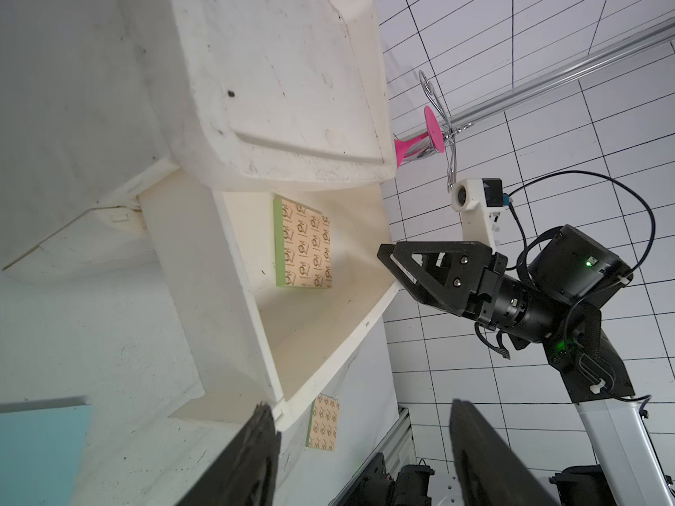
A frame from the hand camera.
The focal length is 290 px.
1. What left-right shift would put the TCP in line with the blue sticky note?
0.245 meters left
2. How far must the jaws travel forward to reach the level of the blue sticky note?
0.061 meters
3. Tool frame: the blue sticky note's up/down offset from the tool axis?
0.128 meters down
